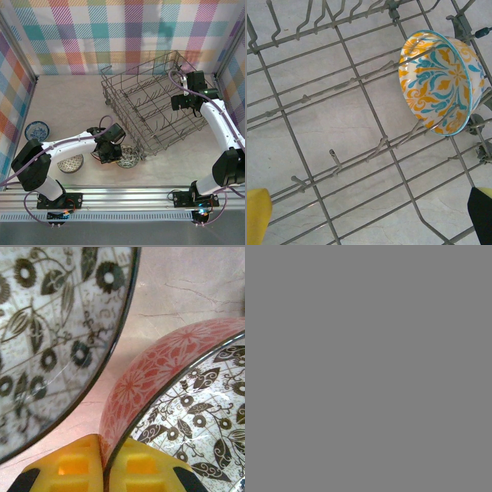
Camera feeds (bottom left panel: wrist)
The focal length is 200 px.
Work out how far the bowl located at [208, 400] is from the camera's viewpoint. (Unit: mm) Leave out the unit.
138
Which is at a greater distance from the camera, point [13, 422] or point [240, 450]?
point [240, 450]
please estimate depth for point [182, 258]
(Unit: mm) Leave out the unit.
110
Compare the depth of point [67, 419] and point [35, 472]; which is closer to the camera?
point [35, 472]
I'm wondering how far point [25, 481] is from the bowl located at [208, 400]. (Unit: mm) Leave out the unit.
120
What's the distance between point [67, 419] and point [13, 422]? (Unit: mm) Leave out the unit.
78
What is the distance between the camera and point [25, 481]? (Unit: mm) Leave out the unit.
54
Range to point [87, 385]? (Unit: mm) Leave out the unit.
51
